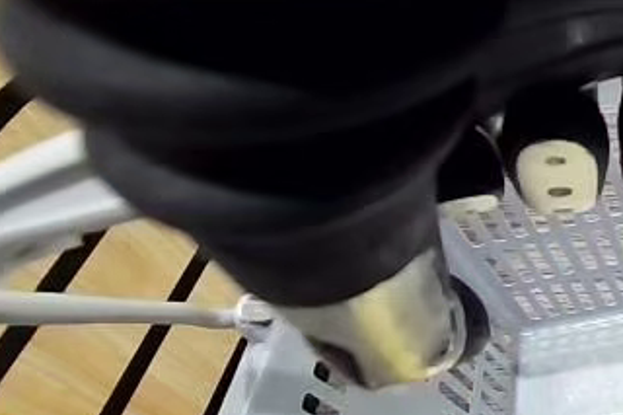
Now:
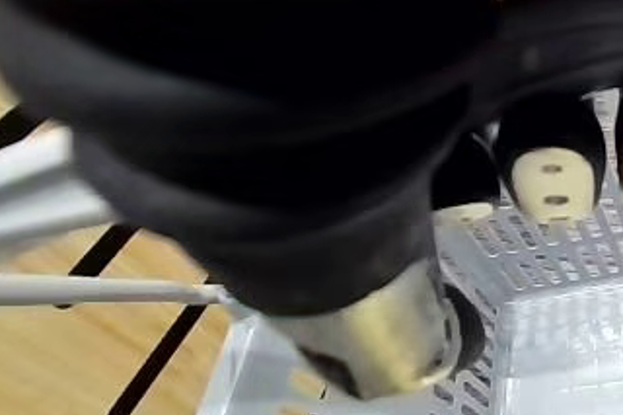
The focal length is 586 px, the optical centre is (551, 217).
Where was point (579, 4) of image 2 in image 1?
moved
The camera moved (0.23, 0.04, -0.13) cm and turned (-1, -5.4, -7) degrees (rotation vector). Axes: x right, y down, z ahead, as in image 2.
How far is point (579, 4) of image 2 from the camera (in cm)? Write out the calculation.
Same point in image 1: it moved, so can't triangulate
Depth by eye: about 7.7 cm
